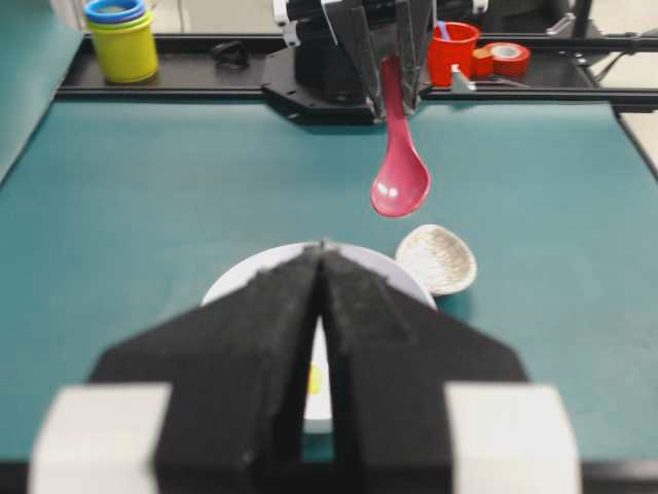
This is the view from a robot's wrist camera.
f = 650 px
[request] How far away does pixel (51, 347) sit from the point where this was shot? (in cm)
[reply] The camera is 32.8cm from pixel (51, 347).
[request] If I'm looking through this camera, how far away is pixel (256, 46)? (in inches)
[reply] It's roughly 24.0in from the lens.
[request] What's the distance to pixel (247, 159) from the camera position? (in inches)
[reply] Roughly 18.3in from the viewpoint.
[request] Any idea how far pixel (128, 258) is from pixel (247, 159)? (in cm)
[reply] About 12.5cm apart.
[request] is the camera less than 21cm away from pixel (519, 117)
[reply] No
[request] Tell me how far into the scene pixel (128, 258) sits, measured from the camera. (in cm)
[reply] Estimated at 38.1cm.
